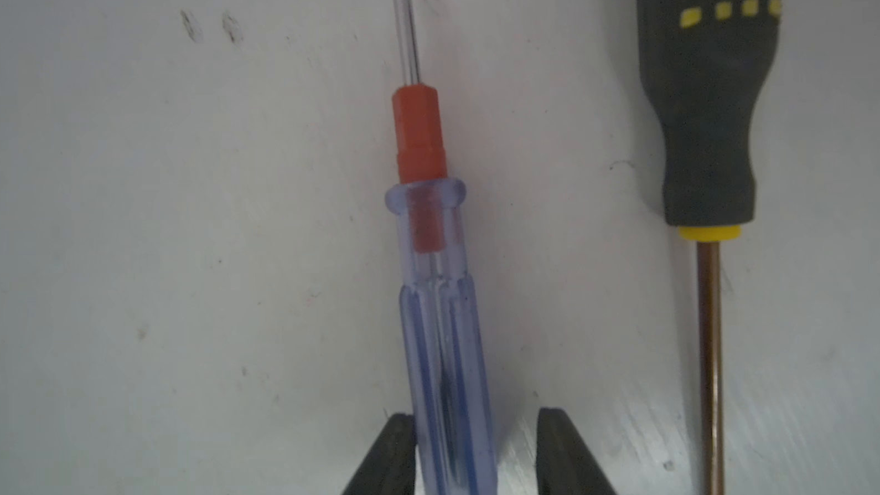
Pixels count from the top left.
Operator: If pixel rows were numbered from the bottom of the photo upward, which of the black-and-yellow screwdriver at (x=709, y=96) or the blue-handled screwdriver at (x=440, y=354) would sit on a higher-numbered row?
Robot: The black-and-yellow screwdriver
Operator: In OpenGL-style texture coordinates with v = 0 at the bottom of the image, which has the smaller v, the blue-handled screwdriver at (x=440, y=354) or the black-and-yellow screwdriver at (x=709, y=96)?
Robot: The blue-handled screwdriver
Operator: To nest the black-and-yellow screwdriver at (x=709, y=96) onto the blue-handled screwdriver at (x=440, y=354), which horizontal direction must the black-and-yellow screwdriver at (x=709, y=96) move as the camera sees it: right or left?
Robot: Left
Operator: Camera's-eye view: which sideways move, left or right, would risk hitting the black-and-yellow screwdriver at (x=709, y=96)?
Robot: Right
